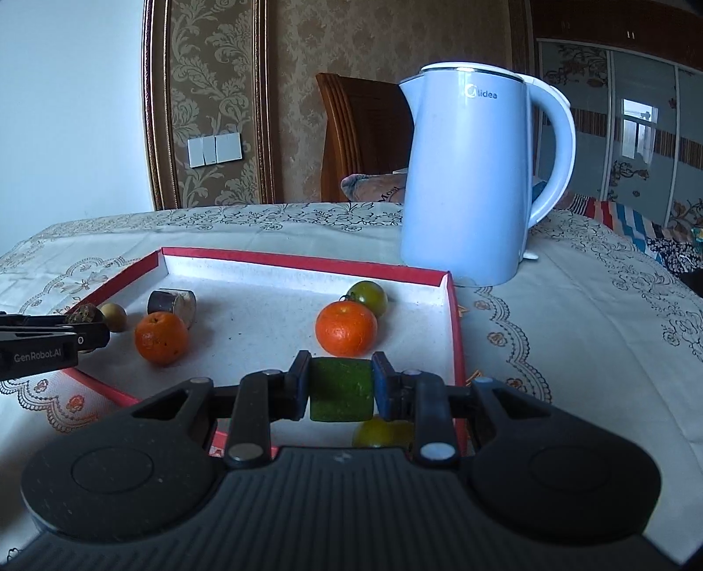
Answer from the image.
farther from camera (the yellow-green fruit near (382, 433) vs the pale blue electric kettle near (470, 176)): the pale blue electric kettle
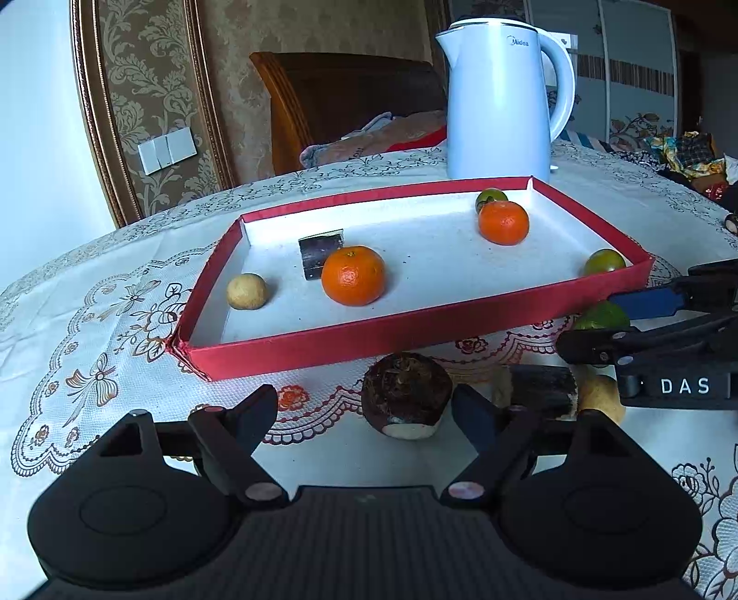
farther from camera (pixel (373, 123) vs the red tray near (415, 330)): pixel (373, 123)
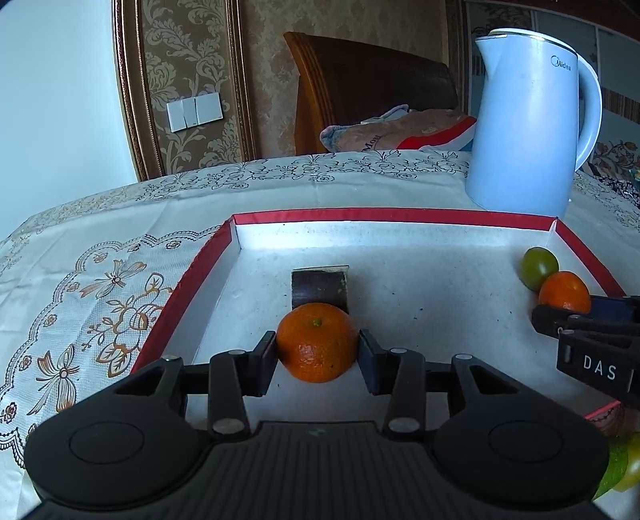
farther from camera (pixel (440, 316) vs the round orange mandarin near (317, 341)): pixel (440, 316)
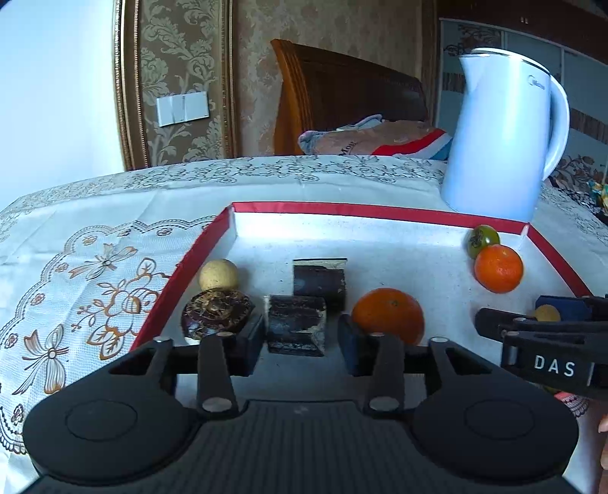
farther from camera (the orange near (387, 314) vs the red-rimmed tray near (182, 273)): the red-rimmed tray
